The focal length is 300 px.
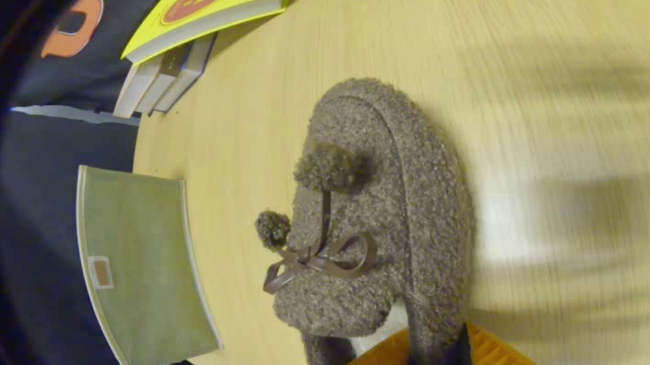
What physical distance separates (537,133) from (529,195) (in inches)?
1.63

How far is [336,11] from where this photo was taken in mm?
272

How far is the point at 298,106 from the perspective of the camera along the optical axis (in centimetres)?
26.6

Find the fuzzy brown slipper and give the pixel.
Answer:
[390, 221]

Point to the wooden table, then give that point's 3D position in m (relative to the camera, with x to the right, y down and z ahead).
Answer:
[620, 56], at (0.160, -0.100, 0.100)

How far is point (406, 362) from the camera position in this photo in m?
0.096

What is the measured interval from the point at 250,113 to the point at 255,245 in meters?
0.156

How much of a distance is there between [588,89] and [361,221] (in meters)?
0.150

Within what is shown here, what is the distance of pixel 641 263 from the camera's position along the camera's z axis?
3.23 inches

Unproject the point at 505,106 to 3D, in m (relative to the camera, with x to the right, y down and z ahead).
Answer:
(0.099, -0.054, 0.147)

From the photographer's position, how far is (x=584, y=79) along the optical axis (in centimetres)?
11.7

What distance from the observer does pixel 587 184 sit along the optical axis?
11.0 cm

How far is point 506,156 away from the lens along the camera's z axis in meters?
0.142

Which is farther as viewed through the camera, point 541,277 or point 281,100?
point 281,100

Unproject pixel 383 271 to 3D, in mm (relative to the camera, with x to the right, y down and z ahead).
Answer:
(22, 40, 113)

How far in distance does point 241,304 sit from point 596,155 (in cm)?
34.6

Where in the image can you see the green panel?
(140, 269)

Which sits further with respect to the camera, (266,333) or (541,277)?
(266,333)

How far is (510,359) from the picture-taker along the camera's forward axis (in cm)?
7.8

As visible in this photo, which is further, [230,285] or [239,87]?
[239,87]
